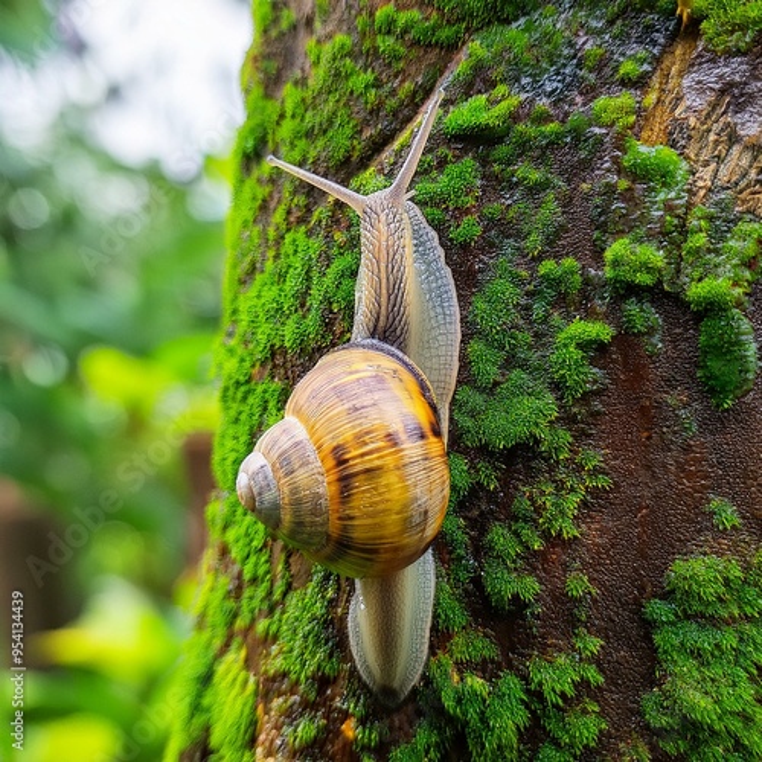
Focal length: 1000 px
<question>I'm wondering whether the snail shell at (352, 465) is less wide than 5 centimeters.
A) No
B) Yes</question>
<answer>B</answer>
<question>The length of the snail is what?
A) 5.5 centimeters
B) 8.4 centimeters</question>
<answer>B</answer>
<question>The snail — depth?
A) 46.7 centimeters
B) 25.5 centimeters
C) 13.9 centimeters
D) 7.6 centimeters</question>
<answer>C</answer>
